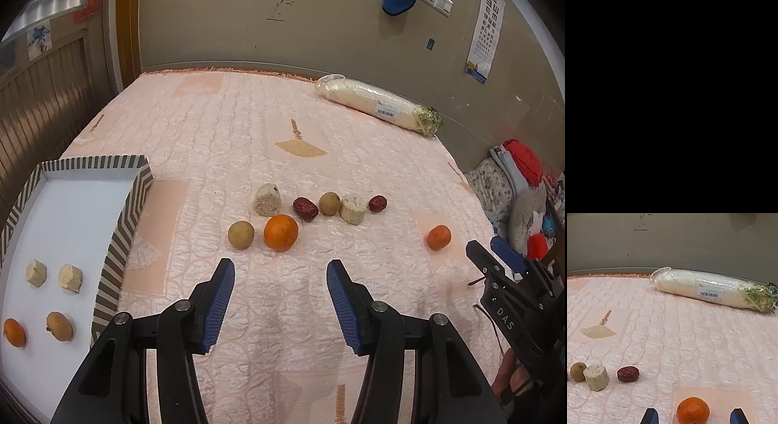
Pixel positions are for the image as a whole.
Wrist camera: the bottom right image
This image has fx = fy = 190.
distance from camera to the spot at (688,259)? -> 73.8 cm.
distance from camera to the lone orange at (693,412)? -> 16.6 cm.
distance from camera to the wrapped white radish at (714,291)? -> 43.2 cm.
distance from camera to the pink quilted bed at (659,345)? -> 30.5 cm.
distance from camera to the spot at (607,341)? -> 30.8 cm.
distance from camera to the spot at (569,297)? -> 47.3 cm.
